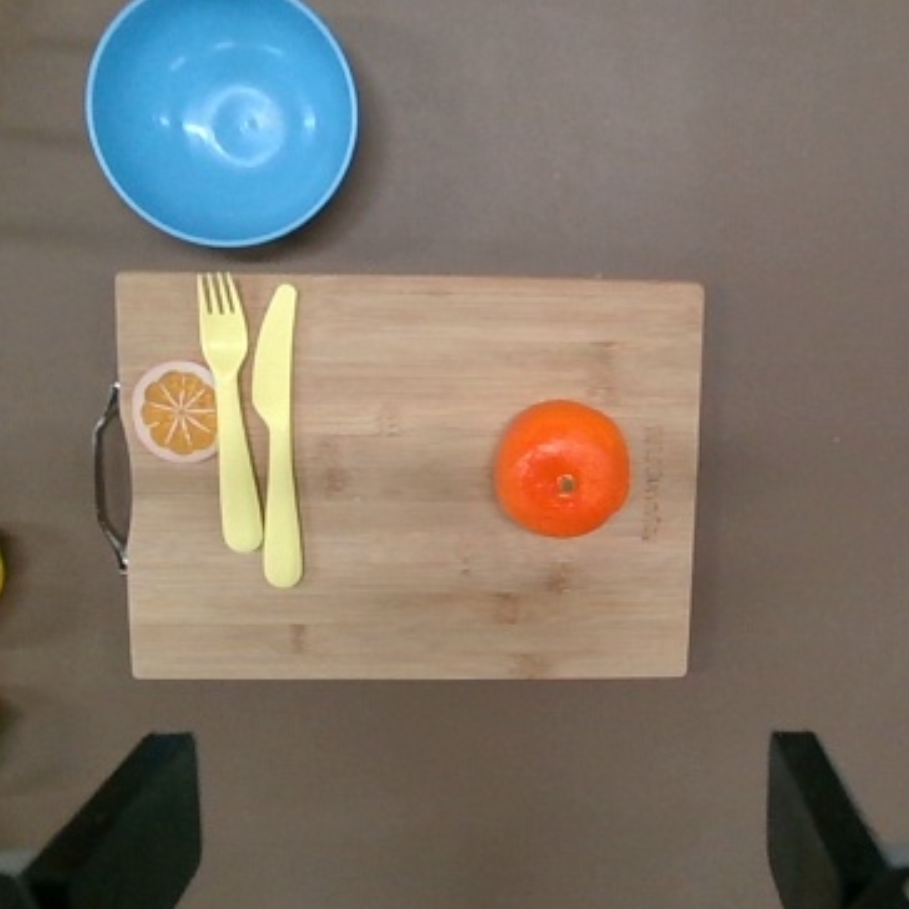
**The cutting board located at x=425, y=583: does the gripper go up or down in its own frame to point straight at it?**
Go down.

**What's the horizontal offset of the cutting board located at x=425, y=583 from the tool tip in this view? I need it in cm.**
It's 6.2 centimeters left.

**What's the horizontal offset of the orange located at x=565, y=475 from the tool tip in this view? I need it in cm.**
It's 1.9 centimeters right.

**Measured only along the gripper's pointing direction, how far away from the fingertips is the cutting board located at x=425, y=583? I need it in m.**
0.396 meters in the pointing direction.

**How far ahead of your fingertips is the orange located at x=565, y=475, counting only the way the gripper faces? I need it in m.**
I'd say 0.341 meters.

